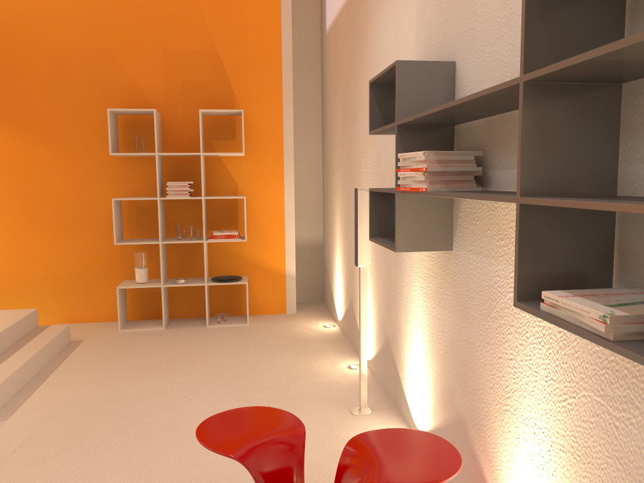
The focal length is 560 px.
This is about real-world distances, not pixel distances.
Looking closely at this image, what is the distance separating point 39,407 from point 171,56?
3361mm

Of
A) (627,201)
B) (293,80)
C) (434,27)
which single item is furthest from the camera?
(293,80)

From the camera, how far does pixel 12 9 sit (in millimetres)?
5037

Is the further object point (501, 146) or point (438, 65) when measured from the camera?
point (438, 65)

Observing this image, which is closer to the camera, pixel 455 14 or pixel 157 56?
pixel 455 14

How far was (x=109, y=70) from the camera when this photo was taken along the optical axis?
17.1 feet

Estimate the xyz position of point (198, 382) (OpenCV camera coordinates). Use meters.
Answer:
(-0.84, 0.96, 3.79)

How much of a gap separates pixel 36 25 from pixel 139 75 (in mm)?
986

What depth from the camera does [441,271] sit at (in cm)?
254

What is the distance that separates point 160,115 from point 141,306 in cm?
186

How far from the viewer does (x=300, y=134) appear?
604 centimetres

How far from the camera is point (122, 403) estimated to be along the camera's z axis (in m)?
3.45

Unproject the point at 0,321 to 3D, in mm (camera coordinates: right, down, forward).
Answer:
(-2477, 619, 4303)

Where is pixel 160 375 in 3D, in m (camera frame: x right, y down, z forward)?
(-1.14, 0.95, 3.95)

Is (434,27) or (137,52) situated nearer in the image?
(434,27)

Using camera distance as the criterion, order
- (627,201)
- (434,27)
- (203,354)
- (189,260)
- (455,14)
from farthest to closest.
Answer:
(189,260) → (203,354) → (434,27) → (455,14) → (627,201)

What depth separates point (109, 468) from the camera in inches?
105

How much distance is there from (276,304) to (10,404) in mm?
2701

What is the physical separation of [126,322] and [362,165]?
2857mm

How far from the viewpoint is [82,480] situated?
2.57 meters

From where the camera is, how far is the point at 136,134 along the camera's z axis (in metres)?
5.31

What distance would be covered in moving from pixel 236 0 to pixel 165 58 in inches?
34.3

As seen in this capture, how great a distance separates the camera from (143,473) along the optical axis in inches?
103
